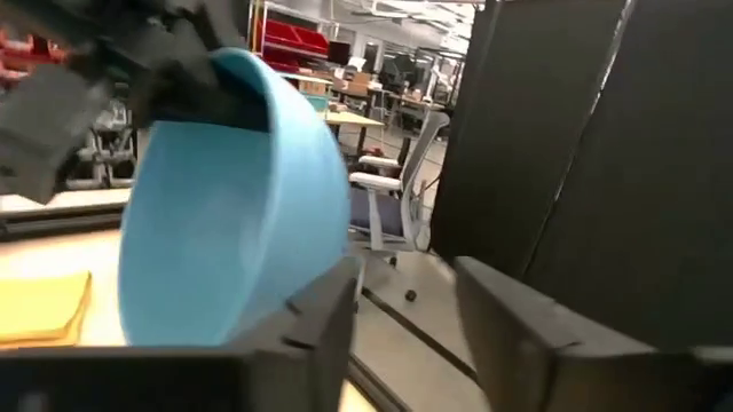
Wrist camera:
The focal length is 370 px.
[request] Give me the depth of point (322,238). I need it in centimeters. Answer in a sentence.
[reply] The camera is separated from point (322,238) by 13.4 cm.
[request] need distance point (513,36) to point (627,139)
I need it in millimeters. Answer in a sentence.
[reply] Taking depth into account, point (513,36) and point (627,139) are 852 mm apart.
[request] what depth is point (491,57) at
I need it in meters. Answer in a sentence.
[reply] The distance from the camera to point (491,57) is 2.203 m.
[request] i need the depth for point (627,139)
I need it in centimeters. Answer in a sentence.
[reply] Along the camera's viewing axis, point (627,139) is 168.3 cm out.
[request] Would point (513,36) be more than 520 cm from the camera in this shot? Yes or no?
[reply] No.
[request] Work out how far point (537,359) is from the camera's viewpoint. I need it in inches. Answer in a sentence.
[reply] The camera is separated from point (537,359) by 2.4 in.
